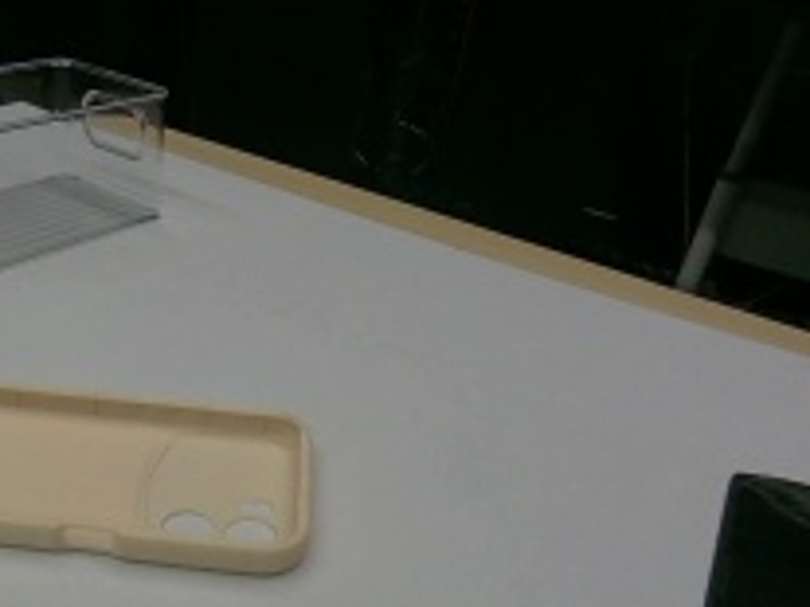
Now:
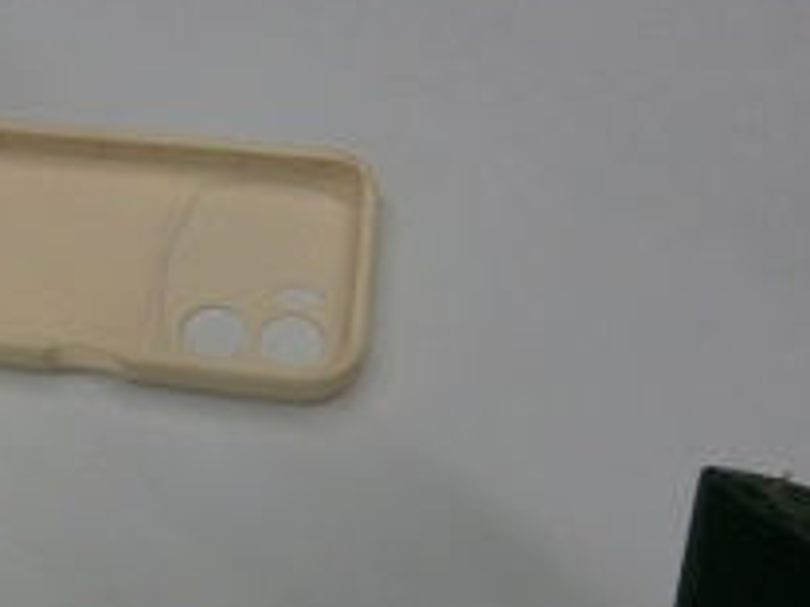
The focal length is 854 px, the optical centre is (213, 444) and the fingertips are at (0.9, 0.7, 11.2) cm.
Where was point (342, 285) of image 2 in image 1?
[289, 496]
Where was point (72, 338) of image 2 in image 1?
[77, 520]
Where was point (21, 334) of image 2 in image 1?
[36, 517]
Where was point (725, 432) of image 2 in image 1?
[612, 594]
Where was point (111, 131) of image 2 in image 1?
[108, 394]
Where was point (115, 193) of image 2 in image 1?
[109, 436]
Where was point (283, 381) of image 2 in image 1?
[247, 553]
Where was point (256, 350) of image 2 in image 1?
[223, 538]
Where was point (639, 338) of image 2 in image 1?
[530, 534]
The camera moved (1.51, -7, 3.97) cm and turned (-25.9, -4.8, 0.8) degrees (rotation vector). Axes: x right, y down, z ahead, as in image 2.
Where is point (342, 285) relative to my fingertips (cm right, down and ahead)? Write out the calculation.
Match in image 1: (289, 496)
Lens distortion: small
Without the rotation = (289, 496) rotated by (25.9, 4.8, -0.8) degrees = (370, 88)
Parallax in y = 88 - 285 = -197 px
Pixels from centre = 88 - 444 = -356 px
Depth = (focal length × move down - pixels from centre × move ahead) / parallax = (854 × (-7) - (-356) × 3.97) / (-197) = (-5978 - (-1413.32)) / (-197) = -4564.68 / (-197) = 23.2 cm
Right of the camera = (x - centre x) × depth / focal length = (342 - 213) × 23.2 / 854 = 3.5 cm
Down from the camera = (y - centre y) × depth / focal length = (285 - 444) × 23.2 / 854 = -4.3 cm
Offset = (right, down, depth) - fingertips = (3.5, -4.3, 23.2) - (0.9, 0.7, 11.2) = (2.6, -5.0, 12.0) cm
Between the fingers? no
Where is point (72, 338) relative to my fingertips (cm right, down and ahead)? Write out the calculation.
Match in image 1: (77, 520)
Lens distortion: small
Without the rotation = (77, 520) rotated by (25.9, 4.8, -0.8) degrees = (143, 122)
Parallax in y = 122 - 338 = -216 px
Pixels from centre = 122 - 444 = -322 px
Depth = (focal length × move down - pixels from centre × move ahead) / parallax = (854 × (-7) - (-322) × 3.97) / (-216) = (-5978 - (-1278.34)) / (-216) = -4699.66 / (-216) = 21.8 cm
Right of the camera = (x - centre x) × depth / focal length = (72 - 213) × 21.8 / 854 = -3.6 cm
Down from the camera = (y - centre y) × depth / focal length = (338 - 444) × 21.8 / 854 = -2.7 cm
Offset = (right, down, depth) - fingertips = (-3.6, -2.7, 21.8) - (0.9, 0.7, 11.2) = (-4.5, -3.4, 10.6) cm
Between the fingers? no
